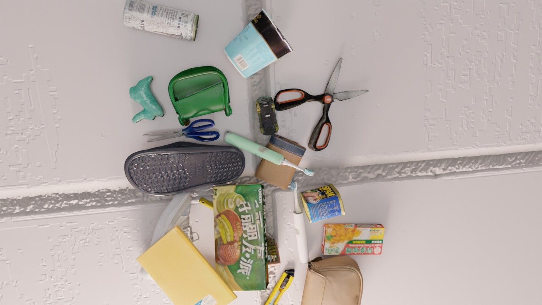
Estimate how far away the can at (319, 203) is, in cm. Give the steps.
Edges: (303, 208), (341, 198)
Real size across the view ≈ 9.4 cm
Apparent size = √((341 − 303)² + (208 − 198)²) = 39 px
Focal length ≈ 390 px
Depth = focal length × real size / apparent size = 390 × 9.4 / 39 = 94.0 cm
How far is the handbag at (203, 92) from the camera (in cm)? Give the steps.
Edges: (170, 98), (228, 85)
Real size across the view ≈ 13.2 cm
Apparent size = √((228 − 170)² + (98 − 85)²) = 59 px
Depth = focal length × real size / apparent size = 390 × 13.2 / 59 = 87.3 cm
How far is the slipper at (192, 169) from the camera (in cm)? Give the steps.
Edges: (127, 179), (242, 153)
Real size across the view ≈ 27.0 cm
Apparent size = √((242 − 127)² + (179 − 153)²) = 118 px
Depth = focal length × real size / apparent size = 390 × 27.0 / 118 = 89.2 cm
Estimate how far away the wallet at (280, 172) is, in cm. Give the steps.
Edges: (290, 140), (270, 184)
Real size across the view ≈ 11.6 cm
Apparent size = √((290 − 270)² + (184 − 140)²) = 48 px
Depth = focal length × real size / apparent size = 390 × 11.6 / 48 = 94.2 cm
